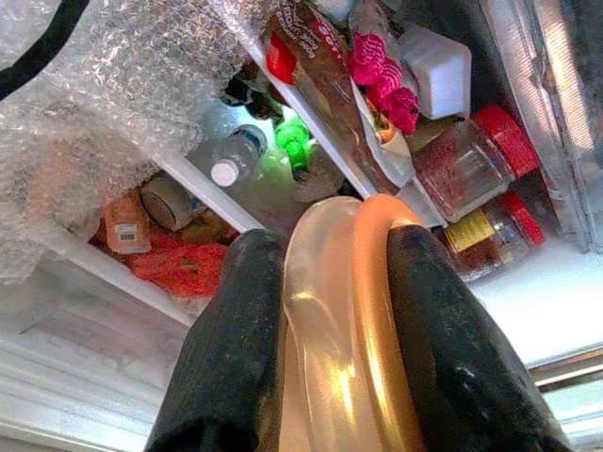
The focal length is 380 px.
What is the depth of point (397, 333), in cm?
7.0
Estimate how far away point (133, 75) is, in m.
0.209
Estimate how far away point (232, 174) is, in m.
0.417
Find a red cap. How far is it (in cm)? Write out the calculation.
Position in the image: (493, 118)
Edges: (485, 107), (531, 169)
Apparent span = sqrt((531 - 485)**2 + (169 - 107)**2) = 77 px
Actual span ~ 8.7 cm
Depth = focal length * actual span / apparent span = 380 * 8.7 / 77 = 42.9 cm
